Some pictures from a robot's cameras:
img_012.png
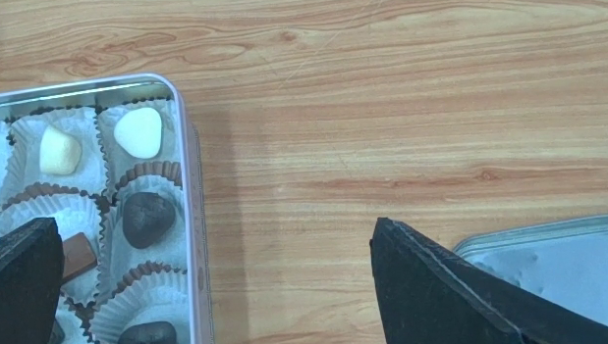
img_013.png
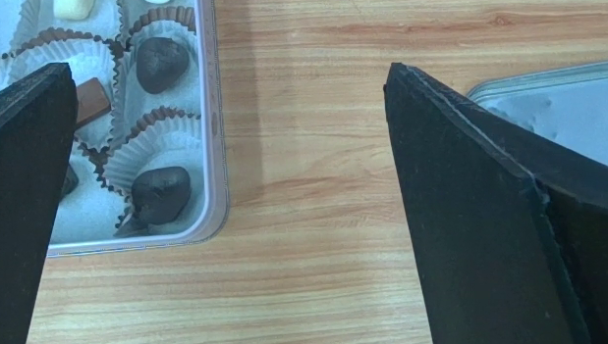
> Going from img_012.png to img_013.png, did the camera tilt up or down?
down
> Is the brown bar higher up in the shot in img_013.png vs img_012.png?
yes
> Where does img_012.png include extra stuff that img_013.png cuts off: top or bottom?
top
